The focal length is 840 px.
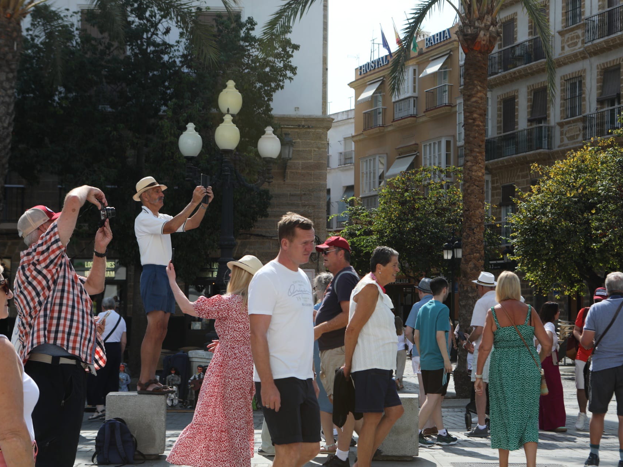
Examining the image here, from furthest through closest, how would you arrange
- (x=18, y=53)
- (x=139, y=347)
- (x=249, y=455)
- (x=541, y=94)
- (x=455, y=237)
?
(x=541, y=94) > (x=455, y=237) > (x=139, y=347) > (x=18, y=53) > (x=249, y=455)

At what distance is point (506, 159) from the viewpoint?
32851mm

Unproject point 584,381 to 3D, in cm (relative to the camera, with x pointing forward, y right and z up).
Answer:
(1114, 361, -196)

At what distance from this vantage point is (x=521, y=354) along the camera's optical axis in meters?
7.18

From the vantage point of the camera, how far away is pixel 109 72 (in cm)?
2066

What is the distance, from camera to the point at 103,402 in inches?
487

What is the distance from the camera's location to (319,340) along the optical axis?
786cm

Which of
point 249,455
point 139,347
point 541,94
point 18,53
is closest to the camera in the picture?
point 249,455

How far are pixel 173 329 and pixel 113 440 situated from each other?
16.2 meters

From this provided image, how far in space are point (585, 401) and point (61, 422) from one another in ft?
27.7

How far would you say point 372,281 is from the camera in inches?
260

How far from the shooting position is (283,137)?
20684 mm

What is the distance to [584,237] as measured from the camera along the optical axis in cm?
2387

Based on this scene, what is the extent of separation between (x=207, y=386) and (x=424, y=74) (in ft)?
114

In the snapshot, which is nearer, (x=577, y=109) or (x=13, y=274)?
(x=13, y=274)

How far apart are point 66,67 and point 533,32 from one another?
19.4m

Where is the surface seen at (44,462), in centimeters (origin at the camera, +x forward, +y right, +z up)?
(457, -145, -125)

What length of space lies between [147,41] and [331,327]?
1513 centimetres

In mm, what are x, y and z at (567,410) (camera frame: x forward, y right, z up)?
(14076, 4278, -2963)

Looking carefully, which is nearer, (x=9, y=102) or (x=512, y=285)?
(x=512, y=285)

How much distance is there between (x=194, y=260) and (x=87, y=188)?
50.9 feet

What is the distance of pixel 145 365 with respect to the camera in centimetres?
780

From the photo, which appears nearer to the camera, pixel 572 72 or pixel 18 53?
pixel 18 53
